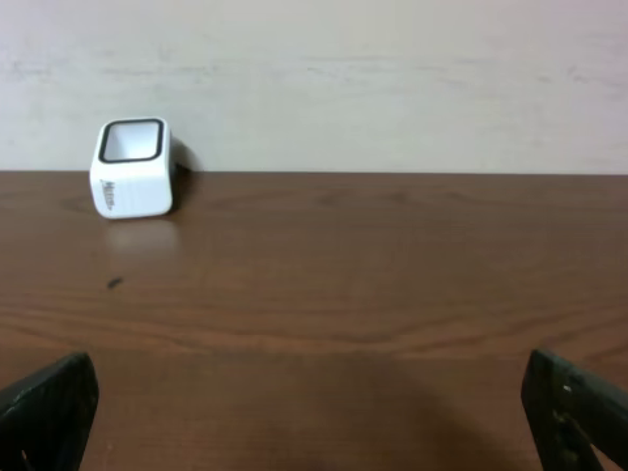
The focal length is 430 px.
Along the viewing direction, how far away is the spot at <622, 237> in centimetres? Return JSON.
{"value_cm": 46.5}

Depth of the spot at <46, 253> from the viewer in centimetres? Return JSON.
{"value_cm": 43.7}

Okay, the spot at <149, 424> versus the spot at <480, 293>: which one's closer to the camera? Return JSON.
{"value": "spot at <149, 424>"}

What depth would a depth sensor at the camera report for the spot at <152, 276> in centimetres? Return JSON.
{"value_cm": 40.2}

